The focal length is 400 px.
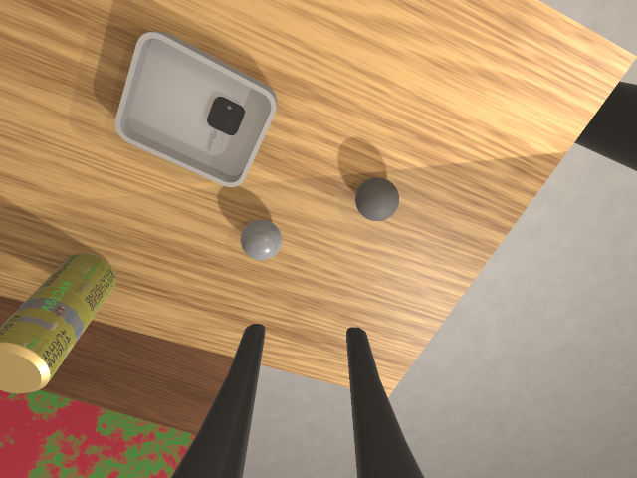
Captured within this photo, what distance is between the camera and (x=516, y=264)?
1197 mm

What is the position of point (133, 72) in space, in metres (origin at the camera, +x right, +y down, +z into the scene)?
(-0.141, -0.128, 0.303)

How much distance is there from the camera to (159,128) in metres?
0.342

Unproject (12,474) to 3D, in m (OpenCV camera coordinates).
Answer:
(-0.381, 0.293, 0.494)

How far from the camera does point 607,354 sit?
1.399m

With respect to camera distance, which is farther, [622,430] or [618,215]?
[622,430]

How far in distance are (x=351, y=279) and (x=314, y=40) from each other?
0.235 metres

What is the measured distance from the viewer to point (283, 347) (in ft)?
1.557

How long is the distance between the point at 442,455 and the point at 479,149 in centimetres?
166.4

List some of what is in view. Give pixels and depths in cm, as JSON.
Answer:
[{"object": "key", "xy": [224, 119], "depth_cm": 33.7}, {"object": "can", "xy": [52, 322], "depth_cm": 31.8}, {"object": "ball", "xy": [377, 199], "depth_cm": 34.4}, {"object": "tray", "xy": [183, 107], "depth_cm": 33.4}]

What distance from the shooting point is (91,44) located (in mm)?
311

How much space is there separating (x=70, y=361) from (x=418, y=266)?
1.398 ft

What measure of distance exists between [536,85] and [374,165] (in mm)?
152

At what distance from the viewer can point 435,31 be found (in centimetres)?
31.6

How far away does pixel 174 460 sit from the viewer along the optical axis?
1.976 feet

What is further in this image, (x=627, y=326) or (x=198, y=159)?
(x=627, y=326)

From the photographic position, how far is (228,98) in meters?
0.332

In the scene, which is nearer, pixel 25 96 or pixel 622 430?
pixel 25 96
